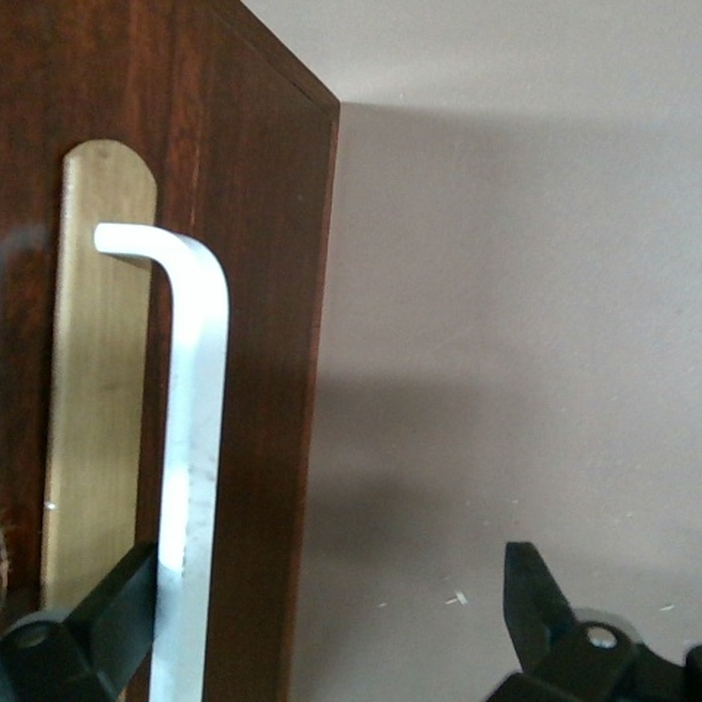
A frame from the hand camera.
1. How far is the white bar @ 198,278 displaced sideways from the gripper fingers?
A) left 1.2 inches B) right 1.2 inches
A)
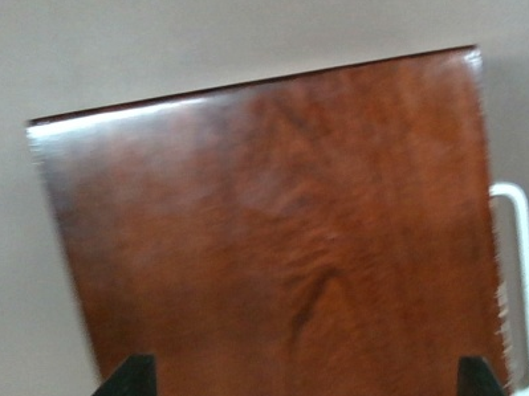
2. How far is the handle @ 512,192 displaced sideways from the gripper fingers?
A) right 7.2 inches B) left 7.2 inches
A)
